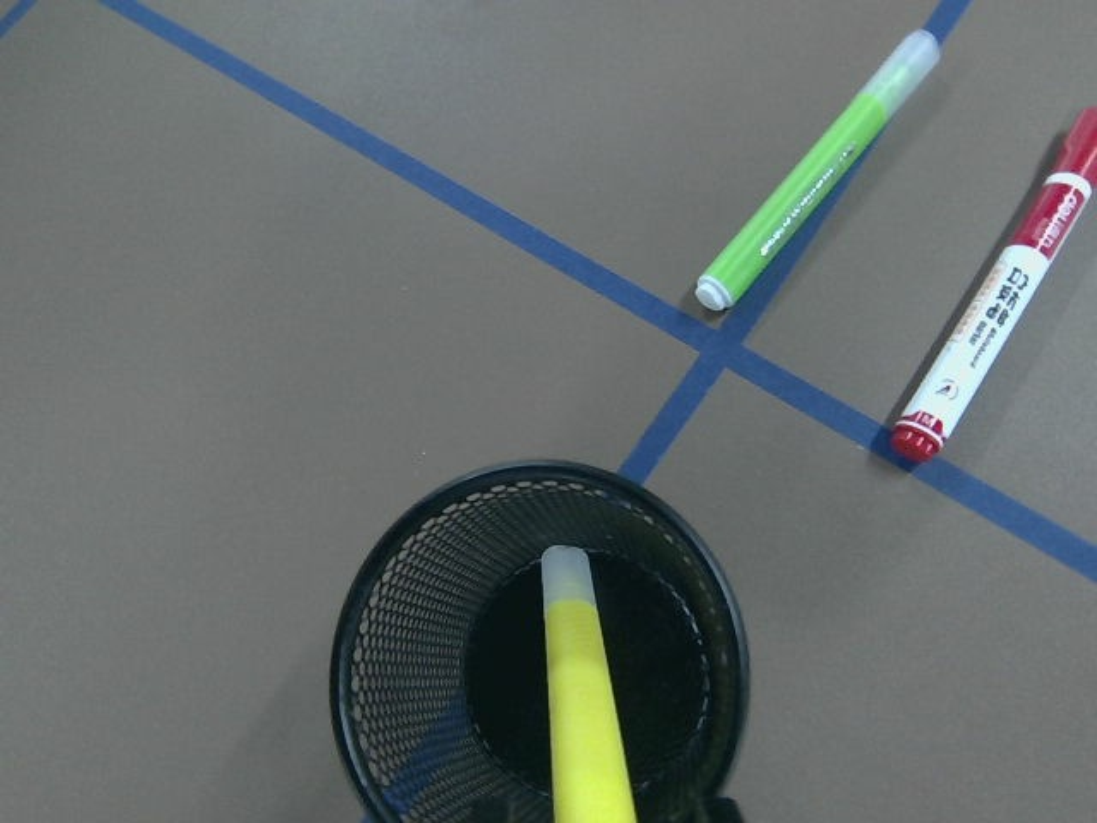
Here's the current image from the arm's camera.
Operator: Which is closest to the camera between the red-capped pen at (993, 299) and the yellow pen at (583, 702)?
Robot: yellow pen
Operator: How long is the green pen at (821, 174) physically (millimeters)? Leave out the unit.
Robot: 137
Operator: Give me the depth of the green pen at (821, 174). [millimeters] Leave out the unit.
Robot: 286
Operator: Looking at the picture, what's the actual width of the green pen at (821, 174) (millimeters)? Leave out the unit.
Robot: 16
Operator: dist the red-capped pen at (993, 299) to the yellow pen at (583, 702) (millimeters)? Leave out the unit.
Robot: 190
